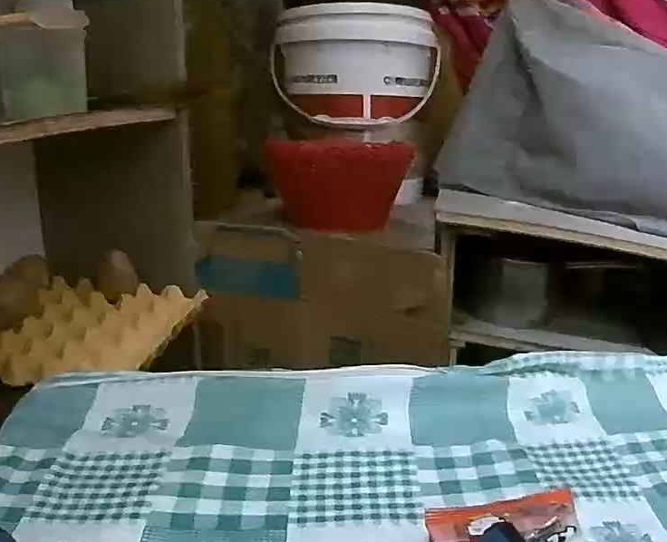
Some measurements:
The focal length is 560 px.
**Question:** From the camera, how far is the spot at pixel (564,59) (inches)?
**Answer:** It's about 32.1 in away.

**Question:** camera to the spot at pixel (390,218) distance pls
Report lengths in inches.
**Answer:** The depth is 34.3 in.

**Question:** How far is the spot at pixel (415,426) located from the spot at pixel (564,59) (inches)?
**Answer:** The distance is about 27.8 in.

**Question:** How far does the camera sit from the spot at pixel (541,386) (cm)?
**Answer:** Estimated at 43.3 cm.

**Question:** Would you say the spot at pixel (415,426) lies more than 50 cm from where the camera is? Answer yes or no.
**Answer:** No.

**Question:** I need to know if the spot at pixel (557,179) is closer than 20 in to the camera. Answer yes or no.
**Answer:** No.

